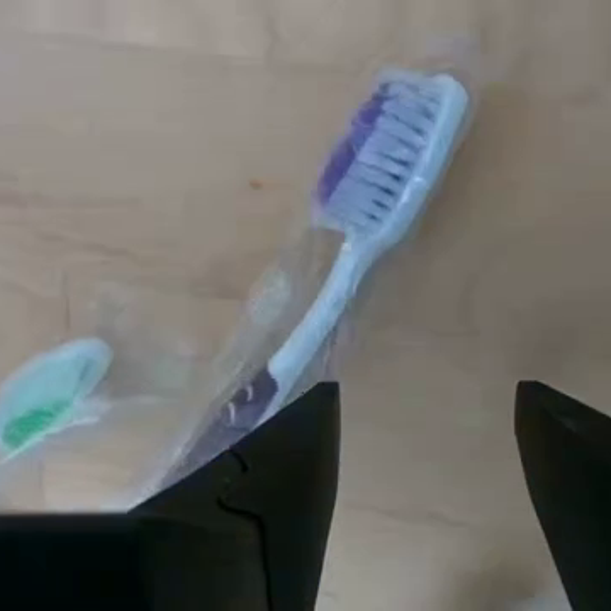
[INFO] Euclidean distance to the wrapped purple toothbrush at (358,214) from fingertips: 39 mm
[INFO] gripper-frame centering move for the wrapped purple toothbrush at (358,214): left: 14 mm, up: 35 mm
